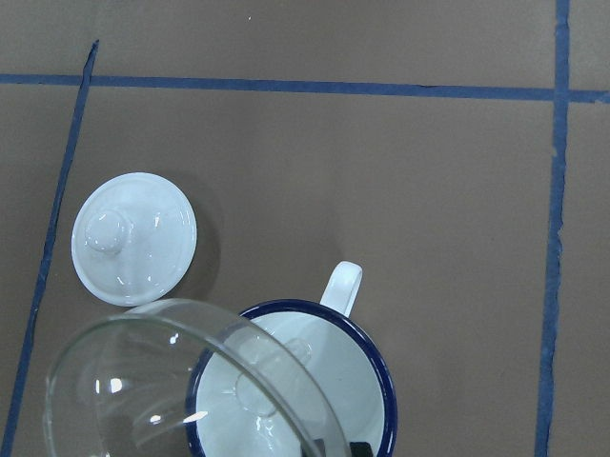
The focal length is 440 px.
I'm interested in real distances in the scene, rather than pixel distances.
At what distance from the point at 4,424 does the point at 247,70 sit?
1.174 feet

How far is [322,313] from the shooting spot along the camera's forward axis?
0.233 metres

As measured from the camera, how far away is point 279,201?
0.351 m

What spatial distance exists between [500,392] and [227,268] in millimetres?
216

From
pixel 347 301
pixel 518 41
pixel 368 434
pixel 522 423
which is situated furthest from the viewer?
pixel 518 41

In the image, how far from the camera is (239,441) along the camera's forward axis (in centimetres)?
24.0

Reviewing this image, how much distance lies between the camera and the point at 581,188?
0.308m

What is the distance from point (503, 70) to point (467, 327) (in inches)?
7.59

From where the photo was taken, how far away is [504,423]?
0.964 feet

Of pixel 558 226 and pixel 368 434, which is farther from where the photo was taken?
pixel 558 226

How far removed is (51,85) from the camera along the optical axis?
41.2cm

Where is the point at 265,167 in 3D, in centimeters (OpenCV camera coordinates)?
(-3.2, -5.1, 35.8)

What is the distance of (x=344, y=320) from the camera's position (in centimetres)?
23.0

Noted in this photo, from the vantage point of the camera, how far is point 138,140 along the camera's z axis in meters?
0.385

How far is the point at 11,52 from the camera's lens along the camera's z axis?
42.8 cm

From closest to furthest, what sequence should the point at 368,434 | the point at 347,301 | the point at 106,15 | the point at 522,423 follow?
the point at 368,434 → the point at 347,301 → the point at 522,423 → the point at 106,15

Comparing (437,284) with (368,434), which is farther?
(437,284)

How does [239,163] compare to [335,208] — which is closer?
[335,208]

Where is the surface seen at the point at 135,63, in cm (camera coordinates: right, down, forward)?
(-15.2, -15.1, 39.8)

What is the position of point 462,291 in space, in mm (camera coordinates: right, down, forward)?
(111, 43, 313)

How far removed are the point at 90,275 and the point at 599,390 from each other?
0.374m

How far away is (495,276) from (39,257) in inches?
14.68

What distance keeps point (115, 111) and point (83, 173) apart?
6.2cm
